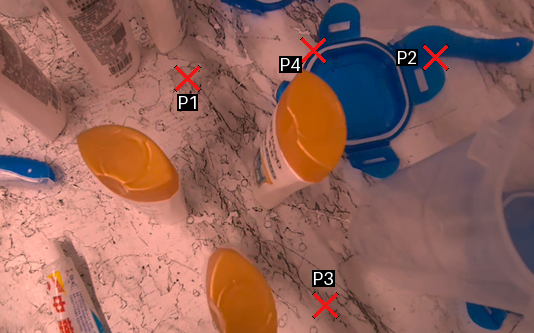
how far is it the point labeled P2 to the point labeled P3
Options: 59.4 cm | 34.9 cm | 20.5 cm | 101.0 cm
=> 20.5 cm
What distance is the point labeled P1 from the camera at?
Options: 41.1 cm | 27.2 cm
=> 27.2 cm
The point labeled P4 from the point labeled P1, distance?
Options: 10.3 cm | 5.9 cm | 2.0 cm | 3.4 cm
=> 10.3 cm
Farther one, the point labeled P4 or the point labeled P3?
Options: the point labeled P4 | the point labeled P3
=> the point labeled P4
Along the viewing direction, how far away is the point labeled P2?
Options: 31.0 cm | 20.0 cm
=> 31.0 cm
